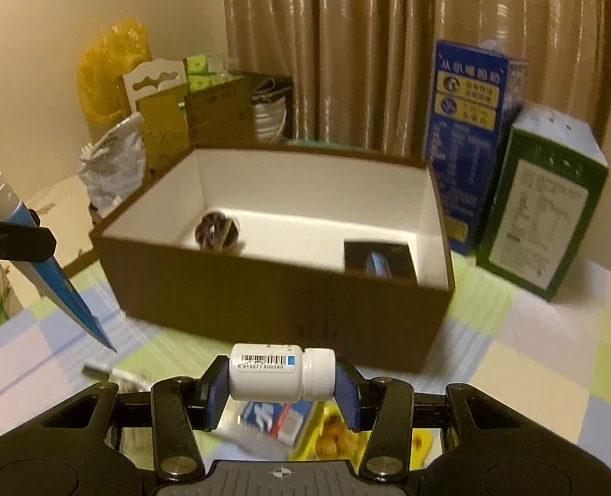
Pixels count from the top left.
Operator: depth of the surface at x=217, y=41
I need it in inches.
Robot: 66.4in
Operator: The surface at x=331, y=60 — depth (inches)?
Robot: 54.4in
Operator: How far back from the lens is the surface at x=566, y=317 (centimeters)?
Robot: 35.5cm
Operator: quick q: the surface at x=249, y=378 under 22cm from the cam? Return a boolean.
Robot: true
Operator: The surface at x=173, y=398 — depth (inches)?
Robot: 3.2in
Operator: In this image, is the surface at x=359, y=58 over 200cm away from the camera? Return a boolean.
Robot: false
